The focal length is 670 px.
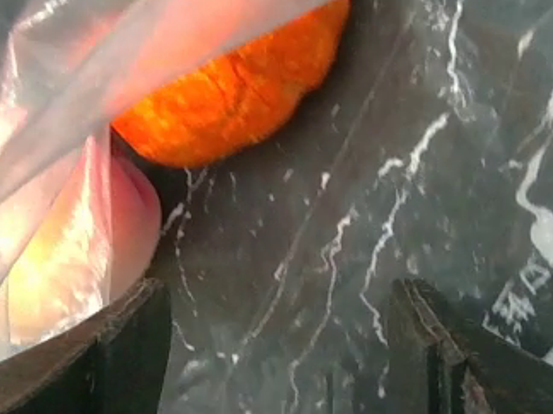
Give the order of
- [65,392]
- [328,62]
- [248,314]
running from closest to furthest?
[65,392] < [328,62] < [248,314]

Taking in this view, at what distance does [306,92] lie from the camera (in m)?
0.194

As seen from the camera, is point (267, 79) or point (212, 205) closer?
point (267, 79)

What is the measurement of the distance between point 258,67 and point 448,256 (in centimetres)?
6.6

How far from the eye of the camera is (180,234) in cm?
21.6

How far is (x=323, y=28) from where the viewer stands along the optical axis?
171 mm

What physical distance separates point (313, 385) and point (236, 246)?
4.7 cm

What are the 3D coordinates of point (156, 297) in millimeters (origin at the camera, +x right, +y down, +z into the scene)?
(-24, 19, 139)

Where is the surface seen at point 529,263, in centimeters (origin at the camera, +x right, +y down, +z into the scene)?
(5.9, 1.3, 15.3)

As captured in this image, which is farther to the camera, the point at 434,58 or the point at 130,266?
the point at 130,266

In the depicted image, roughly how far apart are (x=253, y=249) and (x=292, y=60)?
0.060 meters

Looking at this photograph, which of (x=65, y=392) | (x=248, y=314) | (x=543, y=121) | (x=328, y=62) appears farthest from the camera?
(x=248, y=314)

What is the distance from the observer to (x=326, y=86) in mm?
190

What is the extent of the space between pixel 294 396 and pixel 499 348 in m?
0.098

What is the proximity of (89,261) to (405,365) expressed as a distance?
10.3 cm

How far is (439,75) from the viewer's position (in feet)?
0.561

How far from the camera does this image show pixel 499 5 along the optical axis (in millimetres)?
164

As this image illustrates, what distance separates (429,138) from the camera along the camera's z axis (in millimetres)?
171

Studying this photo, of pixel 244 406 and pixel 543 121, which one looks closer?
pixel 543 121

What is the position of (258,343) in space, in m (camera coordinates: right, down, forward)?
(-0.005, 0.039, 0.194)

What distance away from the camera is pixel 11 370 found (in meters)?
0.093

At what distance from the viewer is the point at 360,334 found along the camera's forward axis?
6.91 inches

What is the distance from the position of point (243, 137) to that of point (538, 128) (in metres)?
0.072
